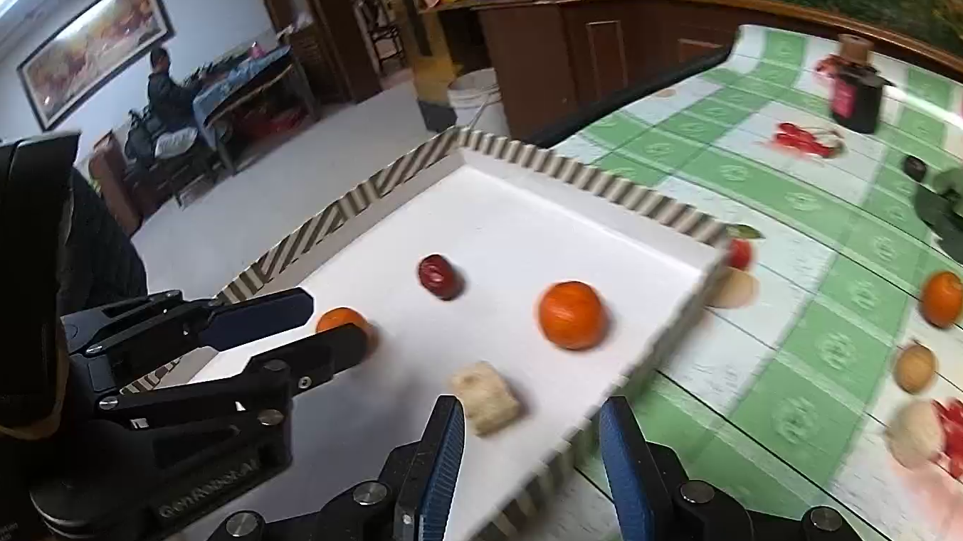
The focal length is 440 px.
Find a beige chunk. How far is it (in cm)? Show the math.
Pixel: (486, 399)
Endpoints: (473, 365), (503, 428)
Apparent span = √((503 - 473)² + (428 - 365)²) = 70 px
True span ≈ 3.0 cm
Depth = focal length × true span / apparent span = 440 × 3.0 / 70 = 18.9 cm
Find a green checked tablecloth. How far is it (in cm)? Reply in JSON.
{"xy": [791, 235], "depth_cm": 24.1}
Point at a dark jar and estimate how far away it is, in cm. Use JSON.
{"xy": [856, 92], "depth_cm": 29.2}
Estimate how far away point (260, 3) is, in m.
3.240
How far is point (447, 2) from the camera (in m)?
1.555
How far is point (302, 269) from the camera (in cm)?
27.8
